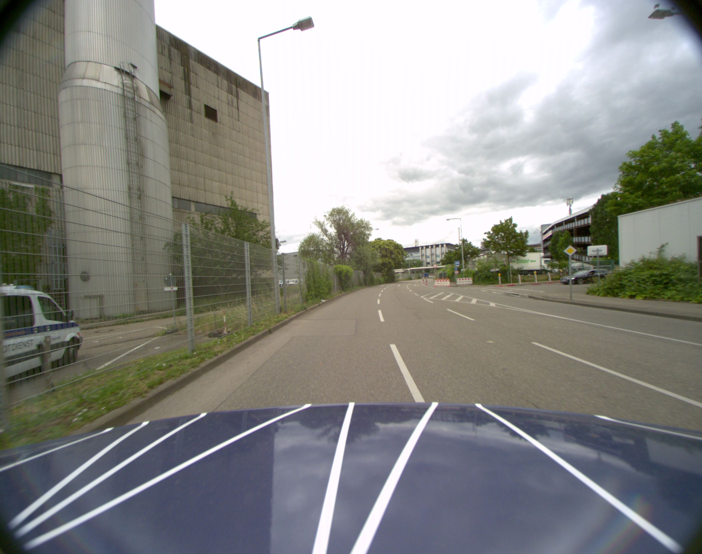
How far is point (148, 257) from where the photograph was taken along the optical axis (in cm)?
1810

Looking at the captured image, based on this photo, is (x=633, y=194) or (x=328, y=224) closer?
(x=633, y=194)

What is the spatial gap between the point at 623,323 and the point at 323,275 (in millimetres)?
14929

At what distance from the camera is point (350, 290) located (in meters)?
26.5

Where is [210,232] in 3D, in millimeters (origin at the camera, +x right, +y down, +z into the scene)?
(-13924, -4661, 24198)

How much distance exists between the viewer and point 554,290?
20047 mm

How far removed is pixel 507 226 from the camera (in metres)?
33.1

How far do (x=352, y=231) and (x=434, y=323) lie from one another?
119 feet

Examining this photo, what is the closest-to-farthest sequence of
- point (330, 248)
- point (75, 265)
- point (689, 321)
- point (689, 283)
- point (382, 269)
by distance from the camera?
point (689, 321)
point (689, 283)
point (75, 265)
point (330, 248)
point (382, 269)

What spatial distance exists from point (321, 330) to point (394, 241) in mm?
57478

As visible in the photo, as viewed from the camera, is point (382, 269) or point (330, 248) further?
point (382, 269)

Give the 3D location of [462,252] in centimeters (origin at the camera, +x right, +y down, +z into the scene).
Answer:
(1967, -479, 4390)

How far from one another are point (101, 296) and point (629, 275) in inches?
1246

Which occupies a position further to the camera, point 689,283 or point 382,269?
point 382,269

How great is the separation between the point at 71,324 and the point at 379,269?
60.8 m

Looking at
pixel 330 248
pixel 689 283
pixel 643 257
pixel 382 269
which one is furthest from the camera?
pixel 382 269

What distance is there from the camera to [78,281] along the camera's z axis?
16452 millimetres

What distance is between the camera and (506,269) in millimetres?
32808

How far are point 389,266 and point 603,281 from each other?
4827 centimetres

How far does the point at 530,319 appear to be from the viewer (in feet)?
28.4

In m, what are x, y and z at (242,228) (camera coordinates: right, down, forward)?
(-10.71, -4.98, 24.00)

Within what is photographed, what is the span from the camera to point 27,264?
18878 millimetres

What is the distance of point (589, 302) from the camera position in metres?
12.2
